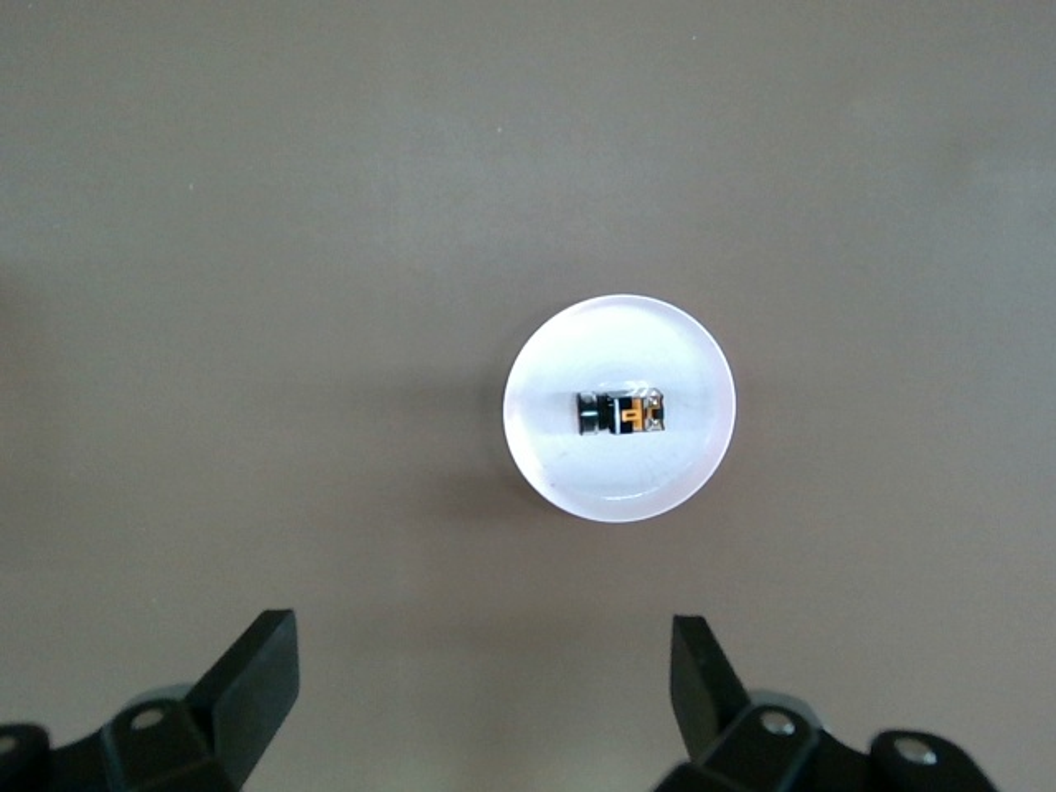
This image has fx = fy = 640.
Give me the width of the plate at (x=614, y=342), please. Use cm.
18.6

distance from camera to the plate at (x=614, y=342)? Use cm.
51.4

